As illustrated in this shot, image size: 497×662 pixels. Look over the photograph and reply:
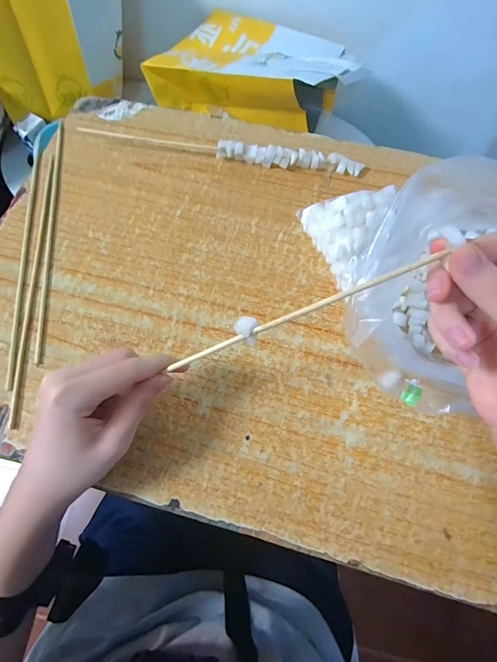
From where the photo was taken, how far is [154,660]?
322 mm

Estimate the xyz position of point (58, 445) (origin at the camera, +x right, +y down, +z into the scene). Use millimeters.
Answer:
(-118, 71, 215)

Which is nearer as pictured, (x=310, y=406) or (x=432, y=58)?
(x=310, y=406)

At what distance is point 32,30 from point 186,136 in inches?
22.84

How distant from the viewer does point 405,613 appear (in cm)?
97.4

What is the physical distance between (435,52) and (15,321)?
102.9 cm

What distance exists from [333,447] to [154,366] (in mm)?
153

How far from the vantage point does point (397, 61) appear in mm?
838

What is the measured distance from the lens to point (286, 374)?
29.5 centimetres

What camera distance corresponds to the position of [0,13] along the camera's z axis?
0.641 meters

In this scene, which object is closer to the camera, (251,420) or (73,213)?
(251,420)

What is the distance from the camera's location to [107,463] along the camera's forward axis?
0.747 ft

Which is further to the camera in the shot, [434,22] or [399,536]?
[434,22]

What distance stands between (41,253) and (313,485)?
328 millimetres

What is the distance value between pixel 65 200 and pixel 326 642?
0.576 m

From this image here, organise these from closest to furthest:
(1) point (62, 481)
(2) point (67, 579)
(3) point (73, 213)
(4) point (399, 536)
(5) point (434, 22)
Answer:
(1) point (62, 481) → (4) point (399, 536) → (2) point (67, 579) → (3) point (73, 213) → (5) point (434, 22)

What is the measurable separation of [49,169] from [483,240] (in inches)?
16.36

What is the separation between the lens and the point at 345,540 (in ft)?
0.827

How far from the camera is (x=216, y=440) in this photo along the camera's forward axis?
0.277m

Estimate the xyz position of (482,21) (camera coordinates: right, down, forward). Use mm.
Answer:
(495, -656, 733)

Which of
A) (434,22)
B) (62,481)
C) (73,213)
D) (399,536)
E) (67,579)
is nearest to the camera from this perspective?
(62,481)

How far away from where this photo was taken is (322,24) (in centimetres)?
80.4

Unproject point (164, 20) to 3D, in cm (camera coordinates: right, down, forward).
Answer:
(-21.3, -78.5, 87.5)
